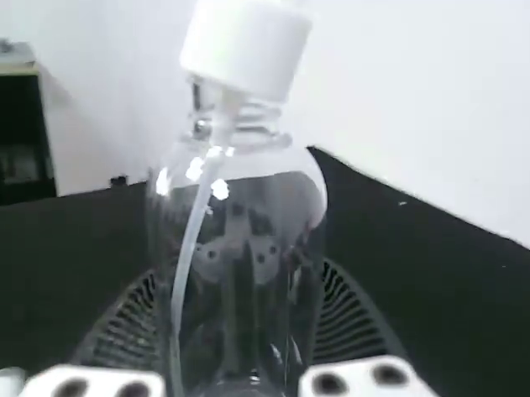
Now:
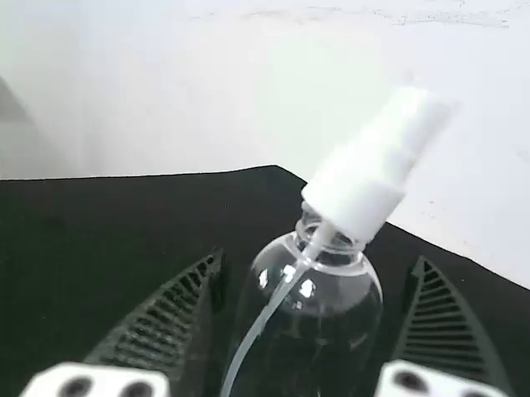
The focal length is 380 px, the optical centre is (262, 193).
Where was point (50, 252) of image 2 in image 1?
[120, 266]
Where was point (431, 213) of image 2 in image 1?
[471, 192]
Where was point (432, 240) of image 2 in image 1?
[473, 220]
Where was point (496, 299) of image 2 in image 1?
out of view
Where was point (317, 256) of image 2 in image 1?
moved
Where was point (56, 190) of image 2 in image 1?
[115, 201]
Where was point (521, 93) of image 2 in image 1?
out of view
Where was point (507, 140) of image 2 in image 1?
out of view
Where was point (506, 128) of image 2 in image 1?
out of view
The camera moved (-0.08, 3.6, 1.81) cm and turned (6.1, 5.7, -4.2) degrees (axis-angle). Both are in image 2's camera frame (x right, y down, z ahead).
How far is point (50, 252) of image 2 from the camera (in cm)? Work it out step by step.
Same point in image 1: (120, 266)
Lens distortion: small
Without the rotation = (120, 266) rotated by (-6.1, -5.7, 4.2) degrees = (64, 300)
Shift in y = 300 - 252 = 48 px
Pixels from centre = 300 - 193 = 107 px
Depth = (focal length * move down - pixels from centre * move ahead) / shift = (380 * 3.6 - 107 * 1.81) / 48 = (1368 - 193.67) / 48 = 1174.33 / 48 = 24.5 cm
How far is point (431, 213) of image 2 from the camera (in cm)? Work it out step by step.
Same point in image 1: (471, 192)
Lens distortion: small
Without the rotation = (471, 192) rotated by (-6.1, -5.7, 4.2) degrees = (424, 245)
Shift in y = 245 - 213 = 32 px
Pixels from centre = 245 - 193 = 52 px
Depth = (focal length * move down - pixels from centre * move ahead) / shift = (380 * 3.6 - 52 * 1.81) / 32 = (1368 - 94.12) / 32 = 1273.88 / 32 = 39.8 cm
